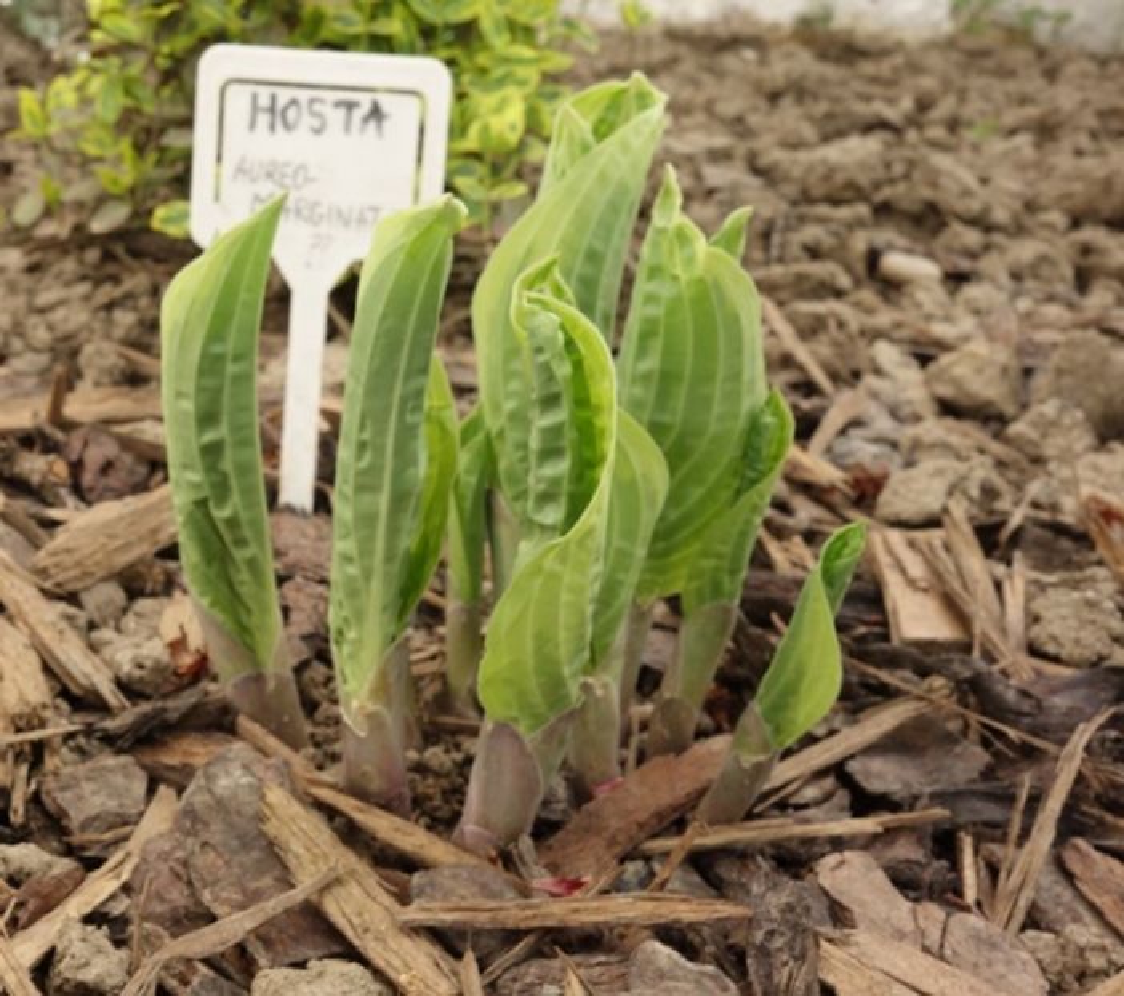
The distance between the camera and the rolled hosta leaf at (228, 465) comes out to 44.4 cm.
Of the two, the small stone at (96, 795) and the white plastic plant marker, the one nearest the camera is the small stone.
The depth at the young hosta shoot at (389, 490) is 43.2 cm.
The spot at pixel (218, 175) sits 54.5 cm from the camera.
